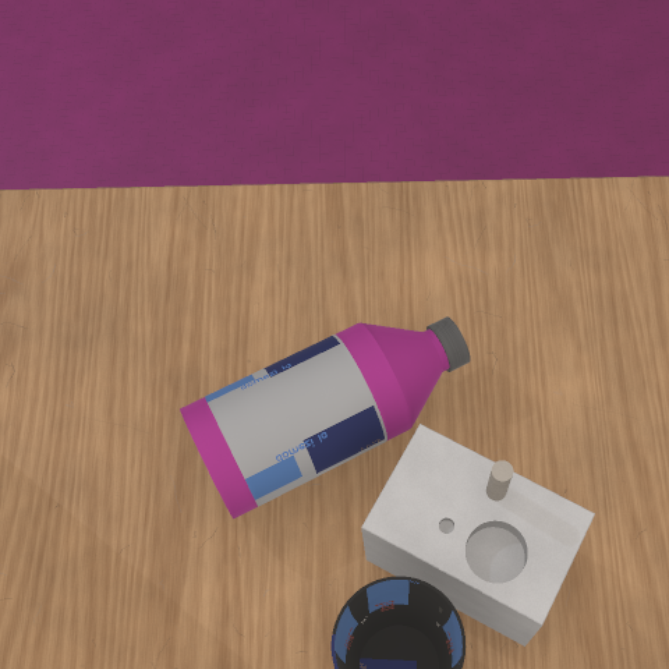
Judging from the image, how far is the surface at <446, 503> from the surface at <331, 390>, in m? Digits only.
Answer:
0.09
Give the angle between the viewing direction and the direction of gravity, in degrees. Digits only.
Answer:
24
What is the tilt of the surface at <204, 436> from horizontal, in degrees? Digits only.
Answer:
3
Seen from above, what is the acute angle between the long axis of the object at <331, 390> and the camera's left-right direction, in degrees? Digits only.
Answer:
27
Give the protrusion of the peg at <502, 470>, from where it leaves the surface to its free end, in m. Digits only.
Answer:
0.04
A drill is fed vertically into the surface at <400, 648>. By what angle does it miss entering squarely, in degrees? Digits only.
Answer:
0
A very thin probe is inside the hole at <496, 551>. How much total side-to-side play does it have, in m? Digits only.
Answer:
0.03
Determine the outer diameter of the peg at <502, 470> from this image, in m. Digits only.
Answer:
0.01
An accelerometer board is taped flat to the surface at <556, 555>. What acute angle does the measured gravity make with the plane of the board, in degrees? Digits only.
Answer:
90
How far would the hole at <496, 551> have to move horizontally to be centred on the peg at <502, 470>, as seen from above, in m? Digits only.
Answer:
0.03
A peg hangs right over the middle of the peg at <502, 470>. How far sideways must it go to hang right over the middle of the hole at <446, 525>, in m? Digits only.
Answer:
0.03
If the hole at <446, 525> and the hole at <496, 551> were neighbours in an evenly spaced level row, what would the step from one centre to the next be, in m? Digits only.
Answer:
0.03
